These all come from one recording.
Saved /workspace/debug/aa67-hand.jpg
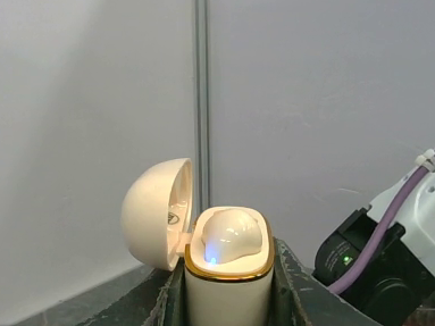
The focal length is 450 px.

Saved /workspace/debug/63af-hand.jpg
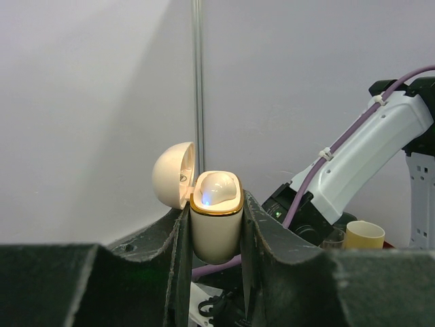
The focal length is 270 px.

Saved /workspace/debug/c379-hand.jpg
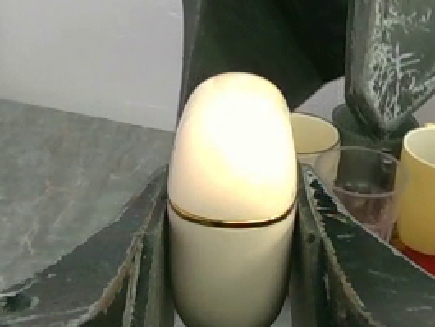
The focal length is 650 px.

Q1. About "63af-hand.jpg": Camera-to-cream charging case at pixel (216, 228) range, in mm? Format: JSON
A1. {"answer_mm": 103}

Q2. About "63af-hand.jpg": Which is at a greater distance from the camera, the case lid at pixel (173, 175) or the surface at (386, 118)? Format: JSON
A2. {"answer": "surface at (386, 118)"}

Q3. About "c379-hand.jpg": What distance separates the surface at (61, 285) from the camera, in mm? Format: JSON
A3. {"answer_mm": 85}

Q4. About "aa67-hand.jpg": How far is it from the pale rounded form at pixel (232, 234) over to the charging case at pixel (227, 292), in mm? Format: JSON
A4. {"answer_mm": 15}

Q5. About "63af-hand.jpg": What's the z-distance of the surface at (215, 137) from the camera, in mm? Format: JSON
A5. {"answer_mm": 1036}

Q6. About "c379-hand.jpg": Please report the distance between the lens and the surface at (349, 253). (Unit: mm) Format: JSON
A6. {"answer_mm": 96}

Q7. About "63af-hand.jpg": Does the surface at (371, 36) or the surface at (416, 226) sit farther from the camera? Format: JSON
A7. {"answer": "surface at (371, 36)"}

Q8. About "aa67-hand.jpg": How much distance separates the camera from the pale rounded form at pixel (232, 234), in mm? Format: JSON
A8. {"answer_mm": 109}

